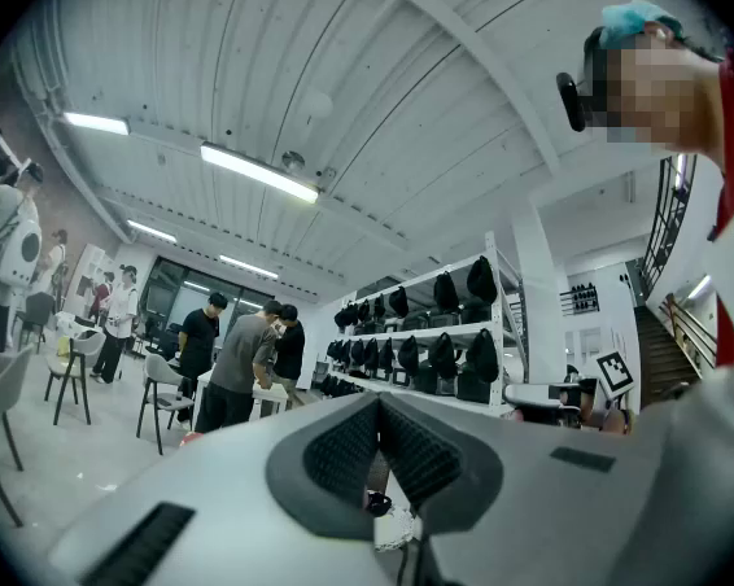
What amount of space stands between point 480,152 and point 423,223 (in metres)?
1.082

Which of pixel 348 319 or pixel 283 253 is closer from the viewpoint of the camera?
pixel 348 319

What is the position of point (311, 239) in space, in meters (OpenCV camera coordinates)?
(-0.880, -0.861, 3.026)

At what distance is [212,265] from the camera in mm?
4390

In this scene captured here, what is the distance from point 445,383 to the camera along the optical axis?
1.190 m

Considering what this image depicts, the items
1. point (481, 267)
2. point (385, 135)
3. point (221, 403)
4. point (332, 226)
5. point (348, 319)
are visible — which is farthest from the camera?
point (332, 226)

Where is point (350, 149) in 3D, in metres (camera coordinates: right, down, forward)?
(-0.155, -1.308, 1.565)

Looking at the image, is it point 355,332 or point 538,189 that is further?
point 355,332

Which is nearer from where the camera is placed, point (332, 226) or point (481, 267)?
point (481, 267)

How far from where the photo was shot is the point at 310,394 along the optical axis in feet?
13.502

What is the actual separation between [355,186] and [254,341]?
70.62 inches

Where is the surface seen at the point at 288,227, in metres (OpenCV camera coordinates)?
(-1.197, -1.002, 2.816)

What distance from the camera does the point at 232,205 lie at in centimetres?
242.7

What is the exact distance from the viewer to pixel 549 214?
1.314m

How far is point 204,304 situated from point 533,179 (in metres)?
6.583

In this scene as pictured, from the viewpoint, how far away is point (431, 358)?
1.015m

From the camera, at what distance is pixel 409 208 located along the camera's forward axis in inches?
84.27

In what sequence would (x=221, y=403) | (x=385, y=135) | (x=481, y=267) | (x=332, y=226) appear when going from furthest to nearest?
(x=332, y=226)
(x=385, y=135)
(x=221, y=403)
(x=481, y=267)

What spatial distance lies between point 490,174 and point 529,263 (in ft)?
3.070

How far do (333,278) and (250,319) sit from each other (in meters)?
2.749

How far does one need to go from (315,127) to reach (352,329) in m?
2.174

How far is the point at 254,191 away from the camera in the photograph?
2.153m

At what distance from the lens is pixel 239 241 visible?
3235mm
